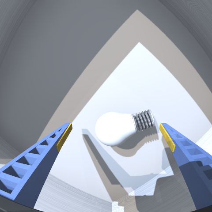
the bin @ (99,74) / the bulb @ (121,126) distance - 4.9 centimetres
estimated depth of the bulb @ (121,126) - 10.5 centimetres
dist the spot at pixel (37,64) to the spot at pixel (55,181) - 15.5 centimetres
the bin @ (99,74) depth from viewpoint - 11.6 centimetres
